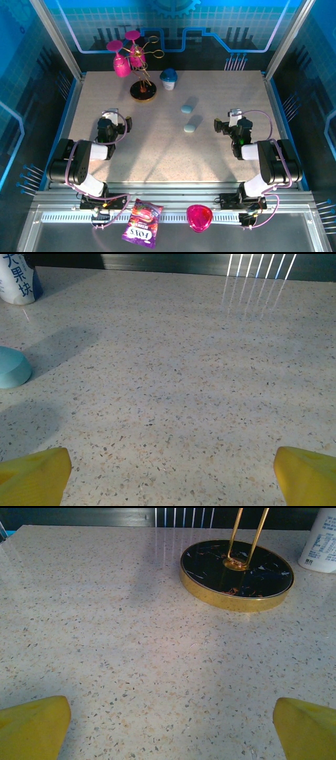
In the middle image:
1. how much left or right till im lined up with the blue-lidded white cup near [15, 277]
Maybe 22.6 centimetres left.
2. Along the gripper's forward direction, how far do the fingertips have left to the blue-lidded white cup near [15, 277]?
About 26.5 centimetres, forward only.
